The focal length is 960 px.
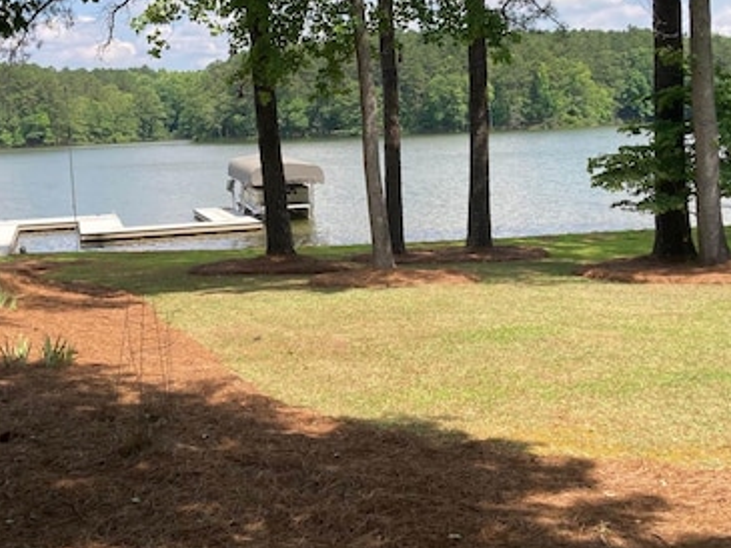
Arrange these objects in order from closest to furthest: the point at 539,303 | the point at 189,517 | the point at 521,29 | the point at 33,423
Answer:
the point at 189,517
the point at 33,423
the point at 539,303
the point at 521,29

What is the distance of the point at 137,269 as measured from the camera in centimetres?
1630

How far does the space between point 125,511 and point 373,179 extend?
954 cm

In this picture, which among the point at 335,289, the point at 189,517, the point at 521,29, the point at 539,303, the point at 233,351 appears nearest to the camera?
the point at 189,517

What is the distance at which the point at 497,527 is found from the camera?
4049 mm

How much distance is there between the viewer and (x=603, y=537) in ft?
13.0

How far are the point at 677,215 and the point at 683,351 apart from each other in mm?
6647

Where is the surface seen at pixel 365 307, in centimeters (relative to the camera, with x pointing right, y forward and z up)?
(0, 1077, -36)

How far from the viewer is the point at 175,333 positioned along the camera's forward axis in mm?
9405

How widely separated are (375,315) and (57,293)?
4254mm

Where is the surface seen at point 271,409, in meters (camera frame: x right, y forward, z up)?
(-0.60, 6.16, -0.86)

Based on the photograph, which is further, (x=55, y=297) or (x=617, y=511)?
(x=55, y=297)

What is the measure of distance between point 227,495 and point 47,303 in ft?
23.1

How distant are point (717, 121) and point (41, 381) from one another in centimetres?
1046

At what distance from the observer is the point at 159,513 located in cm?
414

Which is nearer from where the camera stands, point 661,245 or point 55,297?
point 55,297

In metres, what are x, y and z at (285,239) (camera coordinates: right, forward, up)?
(-1.37, 16.27, 0.60)

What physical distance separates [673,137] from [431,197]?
24232mm

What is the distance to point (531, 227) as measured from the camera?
90.5 ft

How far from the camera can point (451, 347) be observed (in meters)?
8.24

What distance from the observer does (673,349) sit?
25.8 ft

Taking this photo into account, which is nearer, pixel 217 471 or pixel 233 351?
pixel 217 471

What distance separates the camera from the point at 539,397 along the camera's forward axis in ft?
21.2
